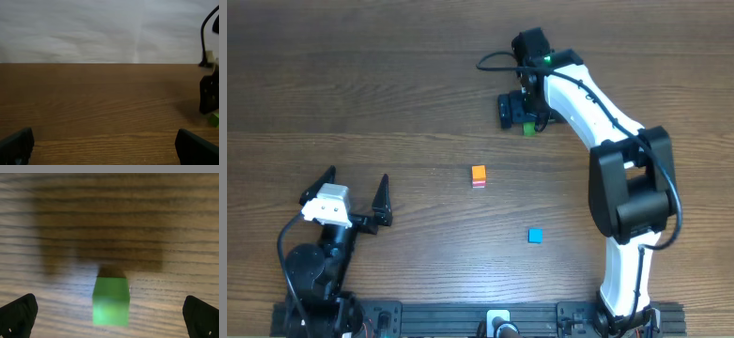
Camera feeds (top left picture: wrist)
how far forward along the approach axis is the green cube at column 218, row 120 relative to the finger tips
0.211 m
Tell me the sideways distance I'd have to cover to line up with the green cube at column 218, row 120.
Right: 0.270 m
